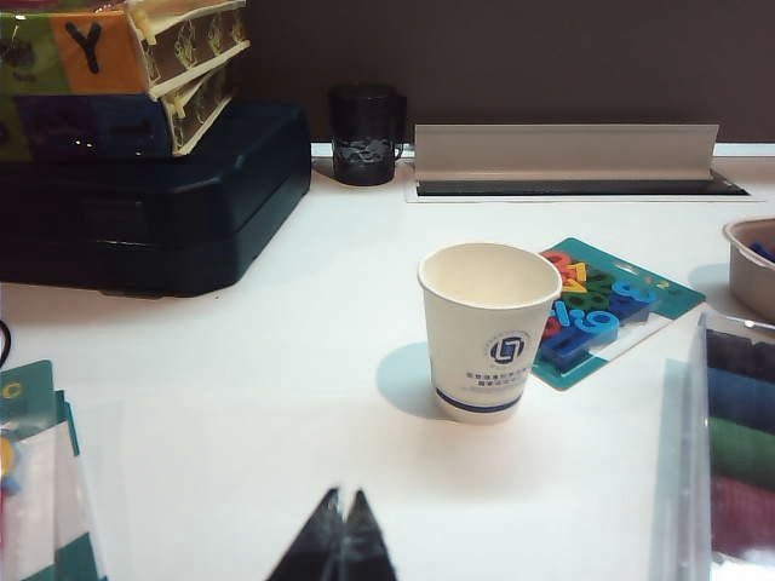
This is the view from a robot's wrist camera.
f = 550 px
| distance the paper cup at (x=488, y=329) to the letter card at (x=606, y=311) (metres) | 0.164 |
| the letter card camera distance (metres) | 0.396 |
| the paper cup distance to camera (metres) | 0.270 |
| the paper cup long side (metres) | 0.098 |
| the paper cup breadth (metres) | 0.062 |
